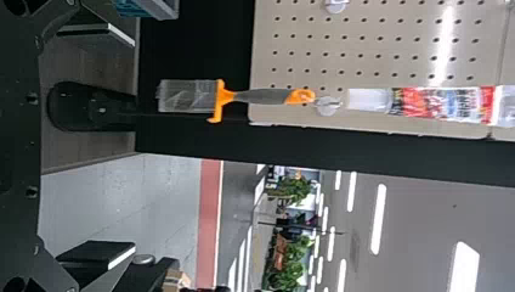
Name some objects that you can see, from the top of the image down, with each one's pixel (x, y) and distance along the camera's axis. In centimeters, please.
orange handled scraper: [188, 96]; 40.0 cm
green plant: [296, 190]; 524.8 cm
green plant: [296, 251]; 486.0 cm
green plant: [286, 279]; 484.2 cm

